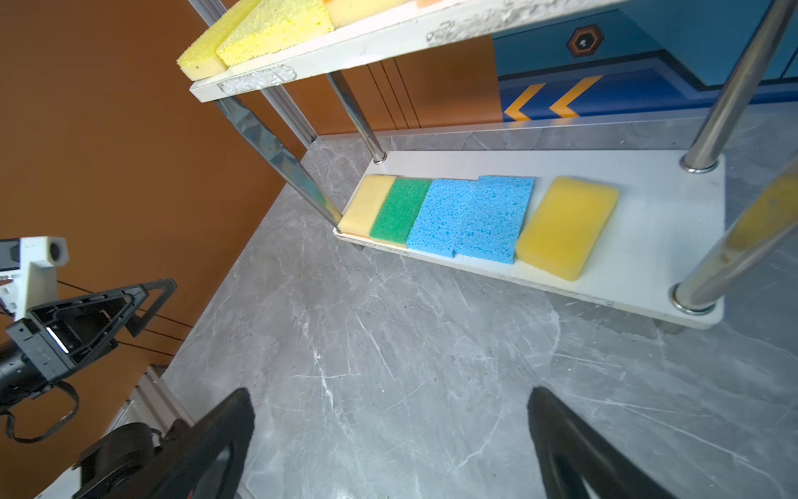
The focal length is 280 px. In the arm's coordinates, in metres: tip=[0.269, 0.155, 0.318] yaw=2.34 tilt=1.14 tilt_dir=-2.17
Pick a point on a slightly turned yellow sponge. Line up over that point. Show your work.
Slightly turned yellow sponge: pixel (561, 233)
Spot straight below the gripper: (497, 441)
Gap right in the picture ≈ 0.122 m
Gap up in the picture ≈ 0.176 m
Picture right, in the arm's axes = (cos(yaw), sin(yaw)) = (cos(2.34), sin(2.34)) = (-0.696, 0.718)
Picture up, in the arm's axes = (-sin(yaw), cos(yaw)) = (-0.718, -0.696)
Move = gap right × picture right + gap up × picture up = 0.122 × (-0.696, 0.718) + 0.176 × (-0.718, -0.696) = (-0.211, -0.035) m
New position = tip + move = (0.269, 0.155) + (-0.211, -0.035) = (0.058, 0.120) m
Length of the move = √((-0.211)² + (-0.035)²) = 0.214 m
Already lined up (within 0.02 m)? 0.214 ≥ 0.02, so no
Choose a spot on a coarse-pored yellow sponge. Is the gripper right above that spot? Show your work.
Coarse-pored yellow sponge: pixel (281, 23)
Spot straight below the gripper: (497, 441)
Gap right in the picture ≈ -0.057 m
Gap up in the picture ≈ 0.228 m
Picture right, in the arm's axes = (cos(yaw), sin(yaw)) = (cos(2.34), sin(2.34)) = (-0.696, 0.718)
Picture up, in the arm's axes = (-sin(yaw), cos(yaw)) = (-0.718, -0.696)
Move = gap right × picture right + gap up × picture up = -0.057 × (-0.696, 0.718) + 0.228 × (-0.718, -0.696) = (-0.124, -0.200) m
New position = tip + move = (0.269, 0.155) + (-0.124, -0.200) = (0.145, -0.045) m
Length of the move = √((-0.124)² + (-0.200)²) = 0.235 m
Lined up (within 0.02 m)? 0.235 ≥ 0.02, so no
